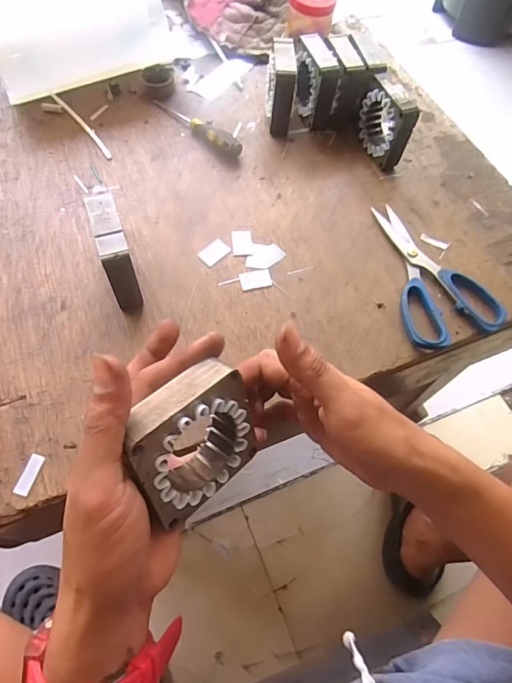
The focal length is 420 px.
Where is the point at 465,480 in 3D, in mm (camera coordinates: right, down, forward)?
(129, 86, 262)

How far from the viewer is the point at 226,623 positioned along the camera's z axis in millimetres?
701

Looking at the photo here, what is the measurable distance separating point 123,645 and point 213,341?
0.164m

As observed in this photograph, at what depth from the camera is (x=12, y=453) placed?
1.089ft

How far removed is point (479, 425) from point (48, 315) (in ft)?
2.795

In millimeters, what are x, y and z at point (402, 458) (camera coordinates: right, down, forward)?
(87, 69, 251)

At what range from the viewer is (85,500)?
0.615 ft

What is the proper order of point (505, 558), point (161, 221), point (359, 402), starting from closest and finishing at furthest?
1. point (359, 402)
2. point (505, 558)
3. point (161, 221)

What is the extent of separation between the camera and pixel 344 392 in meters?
0.243

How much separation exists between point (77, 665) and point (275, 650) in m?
0.614

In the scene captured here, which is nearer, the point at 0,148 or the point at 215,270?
the point at 215,270

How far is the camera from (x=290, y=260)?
436 mm

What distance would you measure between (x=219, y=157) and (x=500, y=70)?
2286 mm

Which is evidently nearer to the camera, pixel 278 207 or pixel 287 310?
pixel 287 310

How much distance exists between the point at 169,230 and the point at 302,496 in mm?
566

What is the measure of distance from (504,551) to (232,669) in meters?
0.590

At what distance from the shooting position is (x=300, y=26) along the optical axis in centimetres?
55.6

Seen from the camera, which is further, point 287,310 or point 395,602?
point 395,602

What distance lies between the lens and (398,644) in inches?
19.59

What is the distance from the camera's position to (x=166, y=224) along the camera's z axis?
446 millimetres

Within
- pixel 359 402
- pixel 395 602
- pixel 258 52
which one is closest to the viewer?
pixel 359 402

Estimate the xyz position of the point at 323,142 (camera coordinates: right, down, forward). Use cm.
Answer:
(8.4, -24.7, 52.5)

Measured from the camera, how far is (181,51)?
1.902 feet
